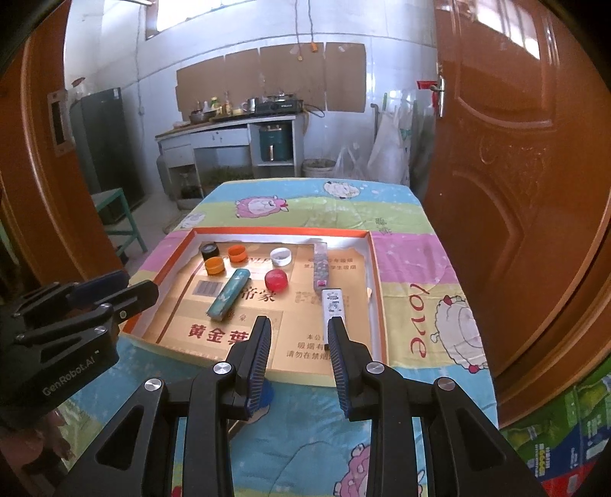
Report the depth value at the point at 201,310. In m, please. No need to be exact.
0.28 metres
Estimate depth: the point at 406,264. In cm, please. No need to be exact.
34 centimetres
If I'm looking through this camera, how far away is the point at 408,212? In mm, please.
463 millimetres
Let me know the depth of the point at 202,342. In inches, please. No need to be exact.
10 inches
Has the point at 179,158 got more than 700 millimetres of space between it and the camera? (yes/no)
yes
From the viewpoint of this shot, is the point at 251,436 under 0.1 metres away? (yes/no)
no
